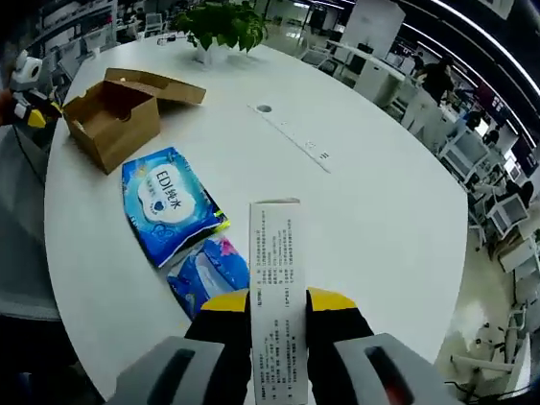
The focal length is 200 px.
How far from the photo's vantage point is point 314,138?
0.467 meters

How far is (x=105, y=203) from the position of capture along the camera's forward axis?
0.263 meters

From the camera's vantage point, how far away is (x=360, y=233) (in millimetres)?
336

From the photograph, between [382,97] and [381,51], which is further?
[381,51]

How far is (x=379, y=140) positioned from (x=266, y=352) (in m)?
0.652

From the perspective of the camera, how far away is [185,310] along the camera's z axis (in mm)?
212

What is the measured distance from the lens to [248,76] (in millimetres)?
632

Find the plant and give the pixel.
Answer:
[220, 23]

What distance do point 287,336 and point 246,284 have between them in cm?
13.1

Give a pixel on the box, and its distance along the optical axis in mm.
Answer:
(114, 114), 389 mm

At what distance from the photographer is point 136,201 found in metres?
0.252

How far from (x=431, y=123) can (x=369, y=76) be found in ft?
3.756

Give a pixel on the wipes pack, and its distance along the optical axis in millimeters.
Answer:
[167,201], 256 millimeters

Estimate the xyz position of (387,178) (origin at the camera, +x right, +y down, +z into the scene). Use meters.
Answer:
(0.295, -0.060, 0.447)

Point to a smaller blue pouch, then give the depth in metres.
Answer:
(210, 268), 0.198 metres

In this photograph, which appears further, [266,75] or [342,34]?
[342,34]

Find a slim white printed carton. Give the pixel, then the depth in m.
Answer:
(277, 292), 0.088 m

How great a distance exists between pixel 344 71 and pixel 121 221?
4638 mm

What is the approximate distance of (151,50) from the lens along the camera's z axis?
774 millimetres

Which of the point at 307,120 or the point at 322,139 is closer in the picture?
the point at 322,139

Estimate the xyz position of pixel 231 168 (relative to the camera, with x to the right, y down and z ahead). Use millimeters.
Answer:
(-70, -62, 360)

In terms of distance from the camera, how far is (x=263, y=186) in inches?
13.80
